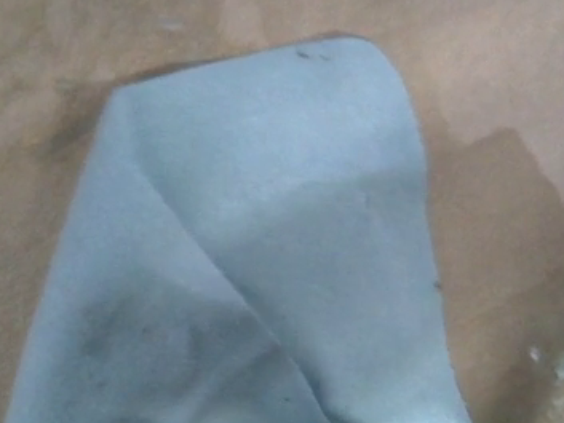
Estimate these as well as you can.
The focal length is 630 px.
### What distance separates pixel (483, 253) from the camera, in inches? Just the number.
4.2

### How far away from the viewer does pixel (206, 273) sit, in inches? Just the number.
3.5

### Quick check: how far is pixel (206, 273) from pixel (387, 53), in inches? Just the number.
1.6

